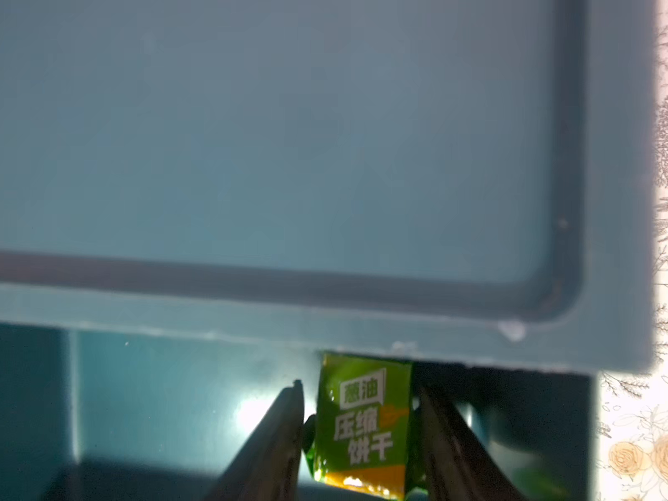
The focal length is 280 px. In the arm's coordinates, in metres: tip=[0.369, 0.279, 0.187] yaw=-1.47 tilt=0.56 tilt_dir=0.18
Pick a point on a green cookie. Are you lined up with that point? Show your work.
Green cookie: pixel (362, 421)
Going straight down, the gripper lands at: (360, 406)
Gap right in the picture ≈ 0.001 m
Gap up in the picture ≈ 0.001 m
Picture right, in the arm's axes = (cos(yaw), sin(yaw)) = (cos(-1.47), sin(-1.47)) = (0.101, -0.995)
Picture up, in the arm's axes = (-sin(yaw), cos(yaw)) = (0.995, 0.101)
Move = gap right × picture right + gap up × picture up = 0.001 × (0.101, -0.995) + 0.001 × (0.995, 0.101) = (0.001, -0.001) m
New position = tip + move = (0.369, 0.279) + (0.001, -0.001) = (0.370, 0.278) m
Distance to move = √(0.001² + (-0.001)²) = 0.001 m
Lined up (within 0.02 m)? 0.001 < 0.02, so yes
